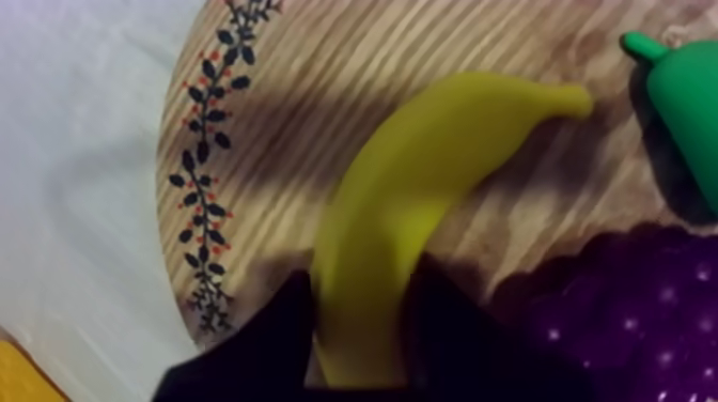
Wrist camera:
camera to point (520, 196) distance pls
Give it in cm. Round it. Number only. 15
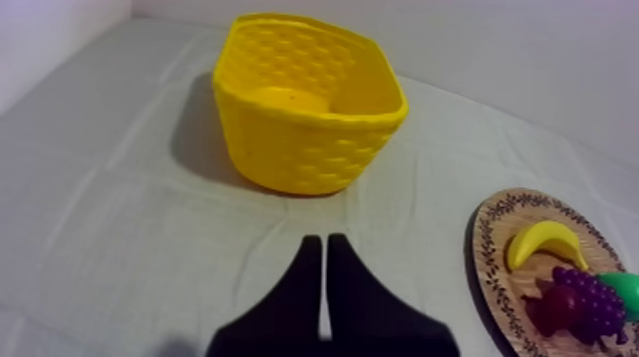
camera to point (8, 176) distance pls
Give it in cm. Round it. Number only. 30
